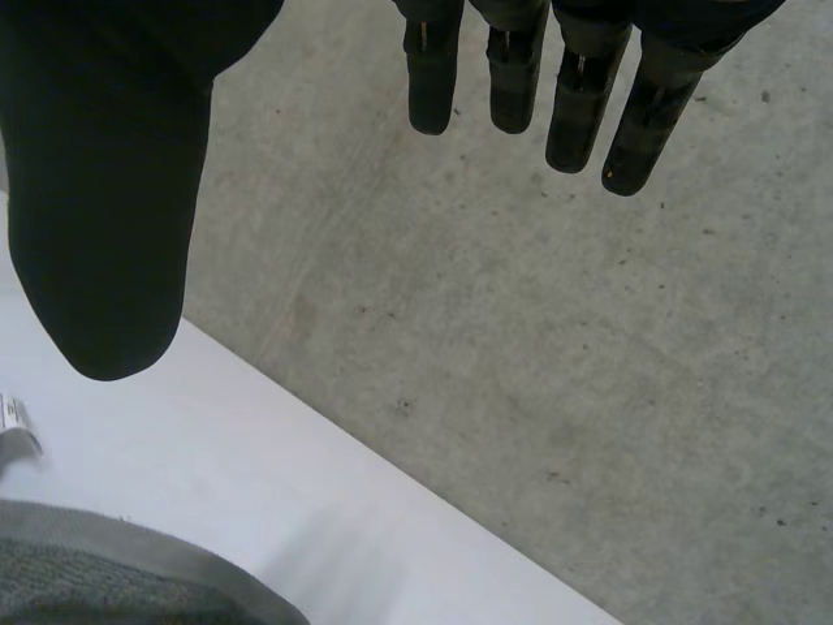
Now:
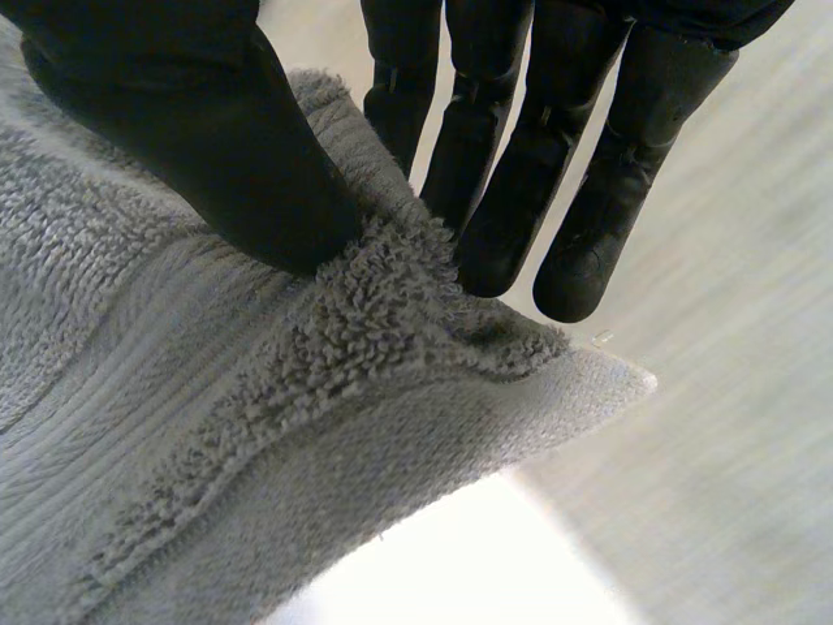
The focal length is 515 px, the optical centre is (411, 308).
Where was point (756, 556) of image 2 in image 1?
[550, 460]
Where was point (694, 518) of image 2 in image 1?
[505, 447]
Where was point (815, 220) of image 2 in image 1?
[533, 206]
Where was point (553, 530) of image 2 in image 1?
[406, 491]
